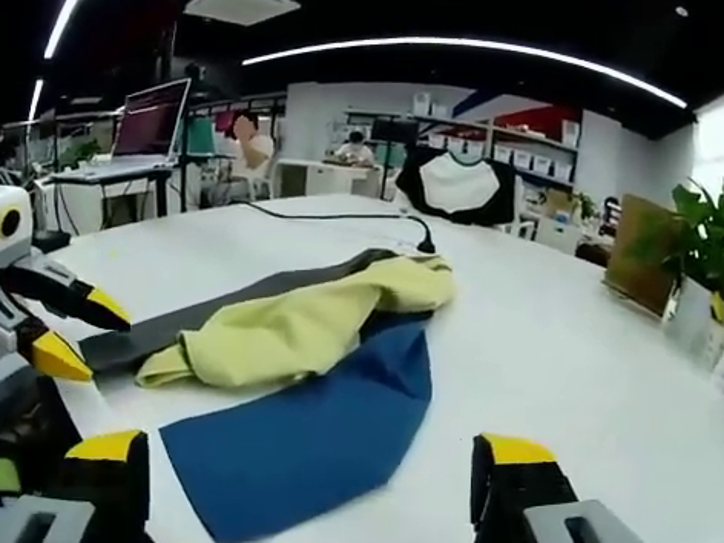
Query: Give the 3D distance separating the spot at pixel <496, 306> and the spot at pixel <413, 83>.
A: 89.9 feet
B: 40.9 feet
C: 18.6 feet
Result: C: 18.6 feet
Query: Estimate the camera's range to the spot at pixel <413, 83>.
A: 8.4 feet
B: 16.2 feet
Result: B: 16.2 feet
Query: I'd like the distance from the camera to the spot at pixel <166, 470>. I need it in feet.
Result: 0.4 feet
Query: Looking at this photo, what's the depth of the spot at pixel <407, 102>?
A: 10.1 feet
B: 16.7 feet
Result: B: 16.7 feet
Query: How far from the camera would you say the spot at pixel <534, 135> is?
A: 2.1 feet
B: 7.3 feet
C: 3.9 feet
D: 13.5 feet
Result: D: 13.5 feet
Query: I want to know how far the spot at pixel <138, 135> is from the camera.
A: 2.4 feet
B: 0.8 feet
C: 4.0 feet
D: 1.4 feet
Result: A: 2.4 feet
